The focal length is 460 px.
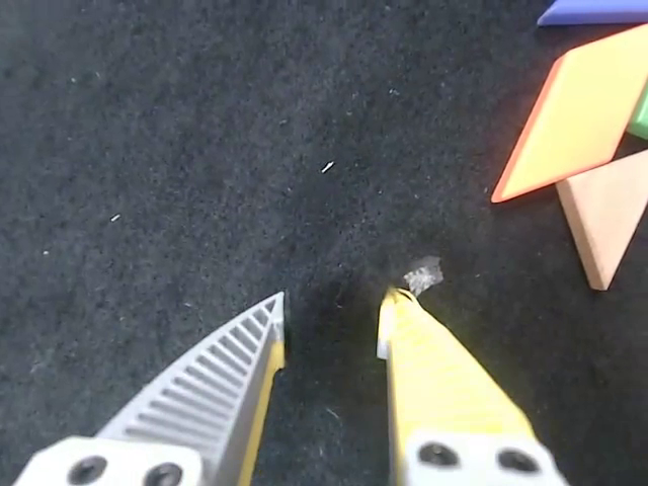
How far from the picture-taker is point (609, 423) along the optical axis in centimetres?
14.1

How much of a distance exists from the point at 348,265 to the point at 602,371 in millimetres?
84

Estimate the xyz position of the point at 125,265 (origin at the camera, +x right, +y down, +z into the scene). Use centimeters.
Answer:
(-6.0, 0.9, 14.7)

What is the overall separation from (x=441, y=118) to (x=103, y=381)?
0.14 metres

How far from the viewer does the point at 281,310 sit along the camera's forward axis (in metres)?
0.12

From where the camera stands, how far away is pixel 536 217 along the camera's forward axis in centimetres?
14.3

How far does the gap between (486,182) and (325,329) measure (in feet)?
0.22

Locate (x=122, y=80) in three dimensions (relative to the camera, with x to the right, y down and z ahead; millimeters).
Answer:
(-61, -50, 149)

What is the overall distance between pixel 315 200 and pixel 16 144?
9.8 centimetres

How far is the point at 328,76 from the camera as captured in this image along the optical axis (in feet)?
0.48

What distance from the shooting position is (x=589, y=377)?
0.14 meters

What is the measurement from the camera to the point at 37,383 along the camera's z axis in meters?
0.15

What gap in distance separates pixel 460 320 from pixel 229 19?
0.393 feet

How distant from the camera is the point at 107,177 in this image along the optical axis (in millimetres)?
148

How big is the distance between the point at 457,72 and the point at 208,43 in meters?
0.08

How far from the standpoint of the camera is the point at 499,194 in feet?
0.45

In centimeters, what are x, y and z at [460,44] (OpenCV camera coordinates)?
(4.6, -6.1, 14.5)

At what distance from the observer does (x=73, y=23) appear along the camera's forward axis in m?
0.15
